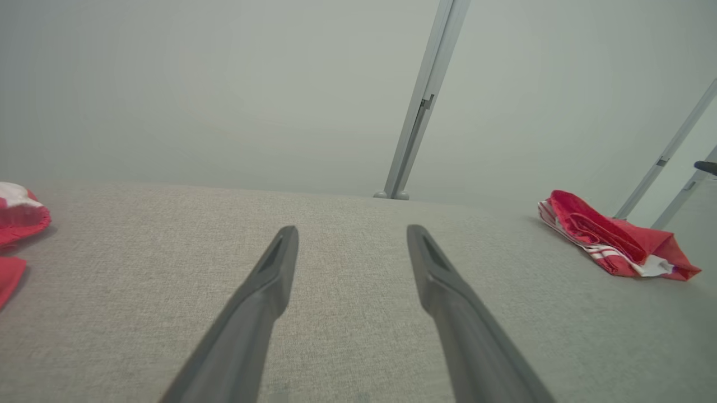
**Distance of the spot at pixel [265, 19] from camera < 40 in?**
yes

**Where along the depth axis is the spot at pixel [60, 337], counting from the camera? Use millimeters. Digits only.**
153

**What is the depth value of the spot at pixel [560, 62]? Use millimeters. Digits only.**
674

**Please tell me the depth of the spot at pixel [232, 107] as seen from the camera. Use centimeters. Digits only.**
55.0

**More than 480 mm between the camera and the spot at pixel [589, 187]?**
yes

